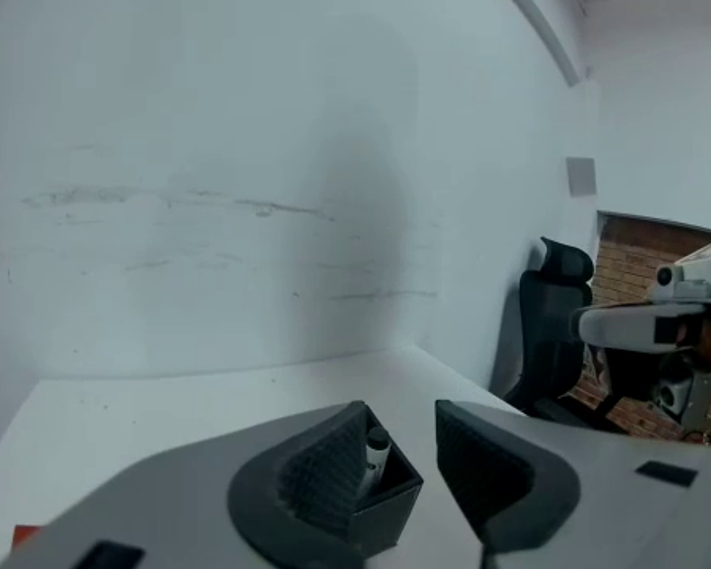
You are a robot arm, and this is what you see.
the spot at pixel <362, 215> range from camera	17.7 inches
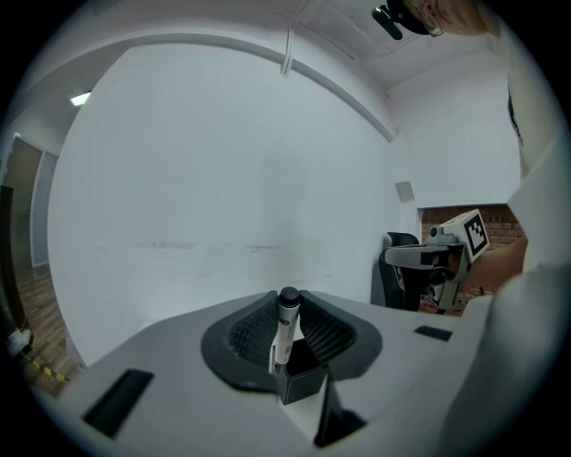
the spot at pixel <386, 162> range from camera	40.2 inches
